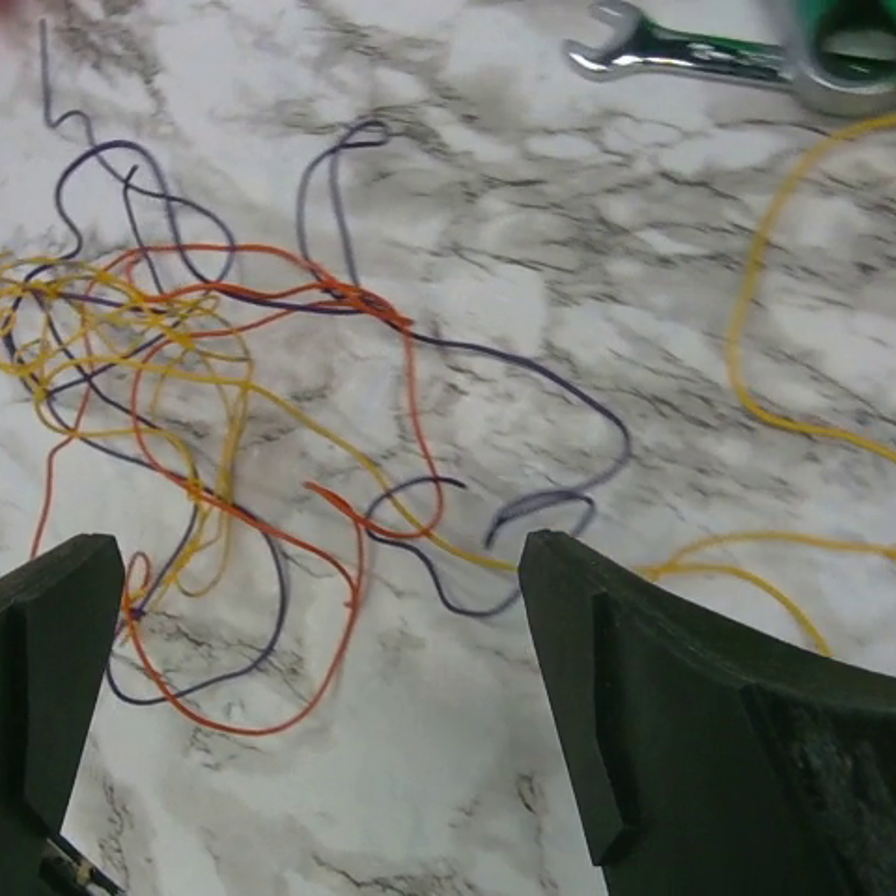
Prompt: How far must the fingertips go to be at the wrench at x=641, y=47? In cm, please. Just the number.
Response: 20.3

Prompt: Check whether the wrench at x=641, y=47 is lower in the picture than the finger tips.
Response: no

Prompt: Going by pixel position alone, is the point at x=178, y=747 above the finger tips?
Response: no

